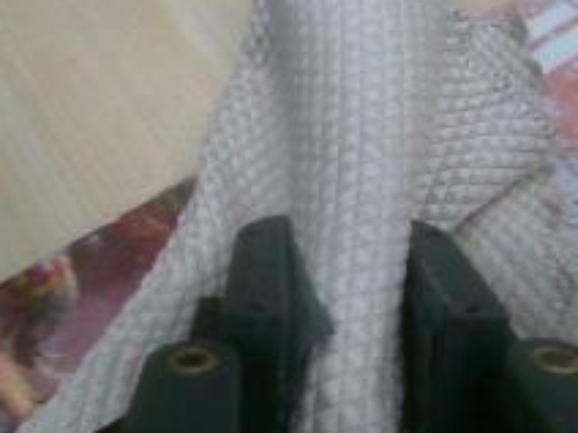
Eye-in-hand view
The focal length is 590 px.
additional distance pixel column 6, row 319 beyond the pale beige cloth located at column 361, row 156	3.2 cm
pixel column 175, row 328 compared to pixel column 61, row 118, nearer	Pixel column 175, row 328
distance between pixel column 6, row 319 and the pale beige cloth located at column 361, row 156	7.9 cm
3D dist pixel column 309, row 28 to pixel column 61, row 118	7.9 cm
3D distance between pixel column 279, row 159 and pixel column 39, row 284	5.9 cm
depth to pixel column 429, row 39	9.3 cm
